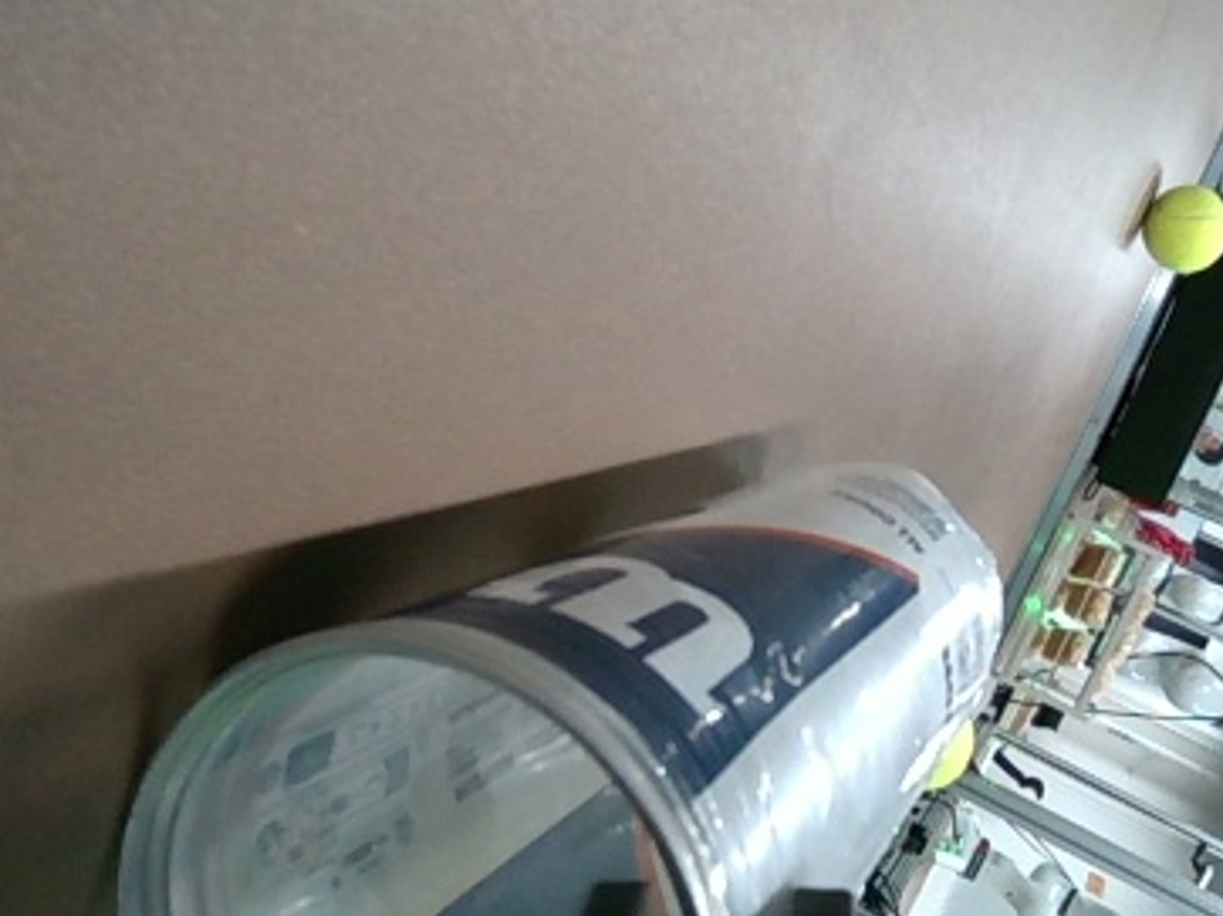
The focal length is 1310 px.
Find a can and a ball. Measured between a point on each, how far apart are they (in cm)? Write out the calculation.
Can: at (707, 704), depth ≈ 15.6 cm
Ball: at (1187, 221), depth ≈ 99.4 cm
Offset in the image plane ≈ 39.3 cm
Depth offset = 99.4 − 15.6 = 83.8 cm
Distance = √(offset in the image plane² + depth offset²) = √(39.3² + 83.8²) = 92.6 cm
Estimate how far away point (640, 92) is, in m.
0.18
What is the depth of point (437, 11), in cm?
13.5
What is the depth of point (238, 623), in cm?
15.1
